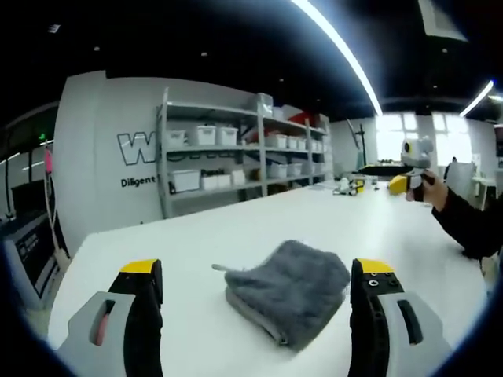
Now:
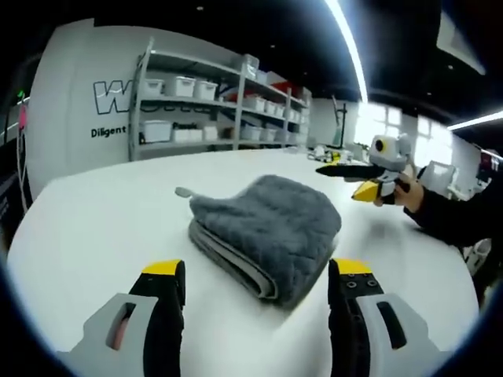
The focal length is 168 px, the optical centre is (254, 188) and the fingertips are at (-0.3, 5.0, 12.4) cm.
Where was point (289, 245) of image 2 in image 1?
[299, 309]
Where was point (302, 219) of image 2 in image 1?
[312, 284]
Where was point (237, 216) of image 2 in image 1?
[260, 288]
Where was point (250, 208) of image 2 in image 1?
[271, 278]
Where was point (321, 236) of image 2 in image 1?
[327, 296]
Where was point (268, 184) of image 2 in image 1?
[287, 251]
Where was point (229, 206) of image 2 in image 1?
[254, 279]
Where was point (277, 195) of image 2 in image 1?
[292, 263]
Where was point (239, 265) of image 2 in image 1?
[262, 323]
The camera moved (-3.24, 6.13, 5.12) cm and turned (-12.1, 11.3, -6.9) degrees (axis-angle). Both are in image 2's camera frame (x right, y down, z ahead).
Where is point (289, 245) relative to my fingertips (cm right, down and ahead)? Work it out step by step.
Match in image 1: (299, 309)
Lens distortion: too large to triangulate
Estimated depth ~ 13.7 cm
Right of the camera ~ 3.0 cm
Down from the camera ~ 4.9 cm
From the fingertips = (right, down, depth) - fingertips = (3.0, 4.9, 13.7) - (-0.3, 5.0, 12.4) = (3.3, -0.1, 1.3) cm
Between the fingers? maybe
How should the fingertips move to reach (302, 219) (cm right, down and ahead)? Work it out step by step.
Match in image 1: (312, 284)
Lens distortion: too large to triangulate
Estimated depth ~ 18.2 cm
Right of the camera ~ 5.4 cm
Down from the camera ~ 3.5 cm
From the fingertips = (right, down, depth) - fingertips = (5.4, 3.5, 18.2) - (-0.3, 5.0, 12.4) = (5.7, -1.5, 5.8) cm
Between the fingers? no
